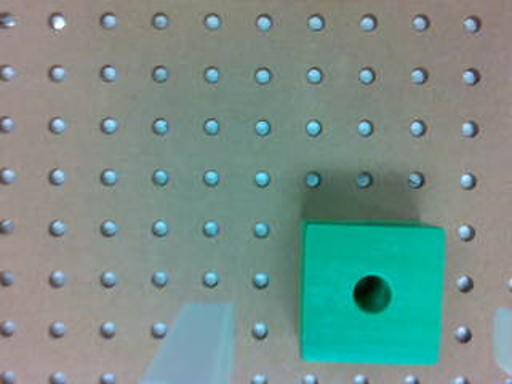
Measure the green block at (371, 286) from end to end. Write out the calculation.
True size ≈ 6.1 cm
Edges: (369, 363), (374, 222)
Size in pixels = sqrt((374 - 369)^2 + (363 - 222)^2) = 141 px
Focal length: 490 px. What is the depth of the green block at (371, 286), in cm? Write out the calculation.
Depth = focal length * true size / size in pixels = 490 * 6.1 / 141 = 21.2 cm
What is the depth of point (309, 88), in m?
0.240
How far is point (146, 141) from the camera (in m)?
0.242
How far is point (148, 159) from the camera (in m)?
0.242
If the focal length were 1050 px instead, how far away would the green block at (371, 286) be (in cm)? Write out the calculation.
Depth = focal length * true size / size in pixels = 1050 * 6.1 / 141 = 45.4 cm
